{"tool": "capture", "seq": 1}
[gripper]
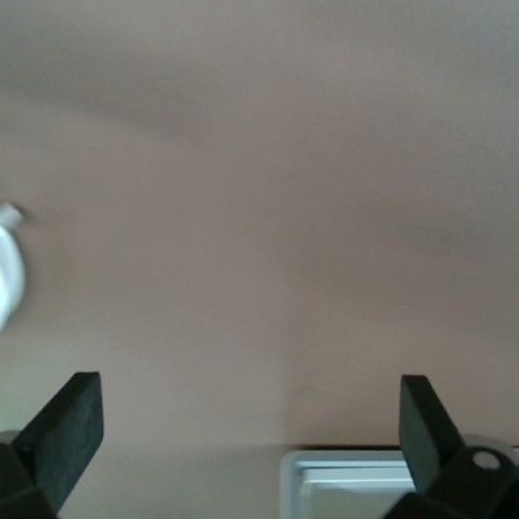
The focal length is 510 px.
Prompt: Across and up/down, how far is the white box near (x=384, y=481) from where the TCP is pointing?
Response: Right by 10.3 centimeters, then down by 20.9 centimeters

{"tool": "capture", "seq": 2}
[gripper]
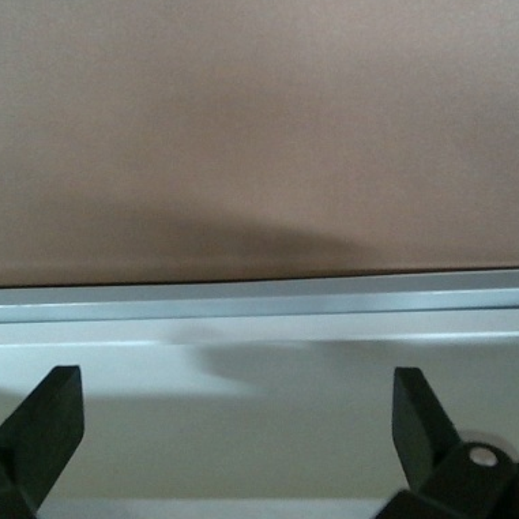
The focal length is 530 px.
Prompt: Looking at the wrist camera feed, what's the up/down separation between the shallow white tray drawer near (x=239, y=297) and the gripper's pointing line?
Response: Up by 2.5 centimeters

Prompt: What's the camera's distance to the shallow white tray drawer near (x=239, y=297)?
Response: 18.5 centimeters

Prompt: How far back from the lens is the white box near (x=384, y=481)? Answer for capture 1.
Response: 45.7 centimeters

